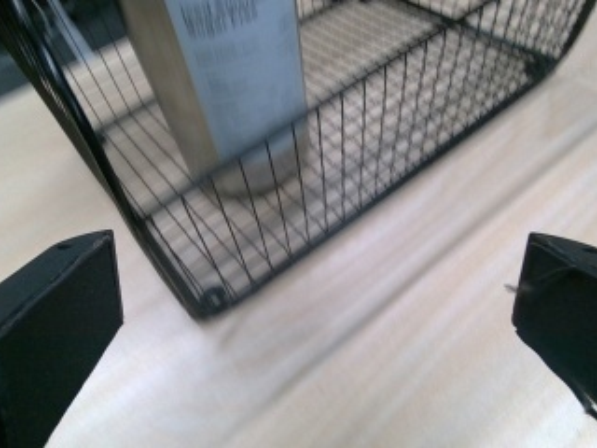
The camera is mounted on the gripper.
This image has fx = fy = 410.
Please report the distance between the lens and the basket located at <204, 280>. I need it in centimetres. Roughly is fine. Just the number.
23
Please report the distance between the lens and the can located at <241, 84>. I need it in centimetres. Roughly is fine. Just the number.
19
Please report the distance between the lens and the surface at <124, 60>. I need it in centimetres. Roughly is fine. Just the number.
38
